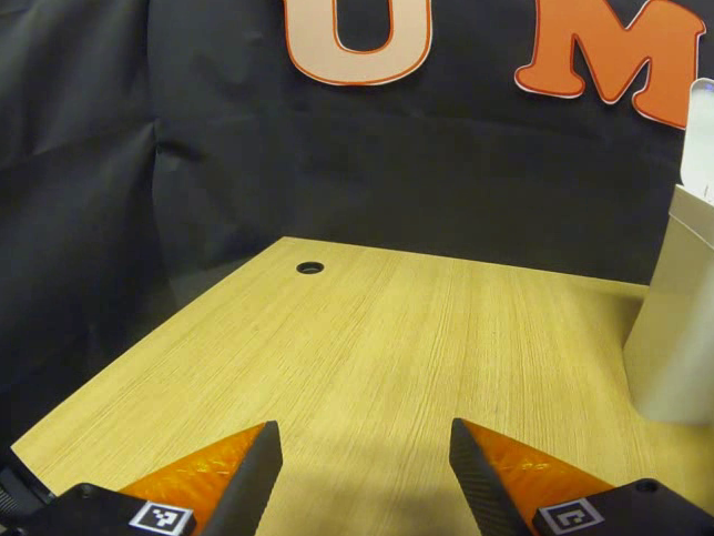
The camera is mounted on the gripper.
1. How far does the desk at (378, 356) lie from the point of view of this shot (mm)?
405 mm
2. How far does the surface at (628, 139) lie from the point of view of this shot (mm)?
430 mm
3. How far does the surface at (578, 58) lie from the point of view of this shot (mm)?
381 mm
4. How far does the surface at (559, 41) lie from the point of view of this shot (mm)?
377 mm
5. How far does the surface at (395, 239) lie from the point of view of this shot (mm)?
683 mm
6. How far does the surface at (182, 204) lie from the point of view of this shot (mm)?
679 mm
